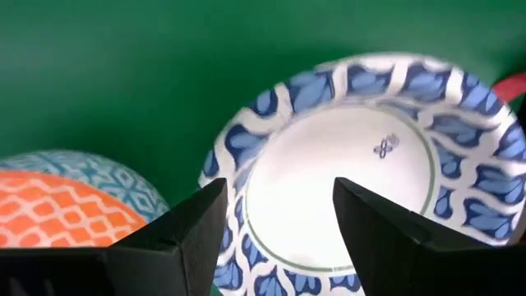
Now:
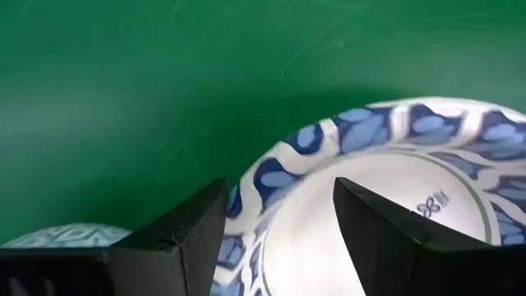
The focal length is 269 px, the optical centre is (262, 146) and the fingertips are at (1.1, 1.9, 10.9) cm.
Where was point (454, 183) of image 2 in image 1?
[401, 126]
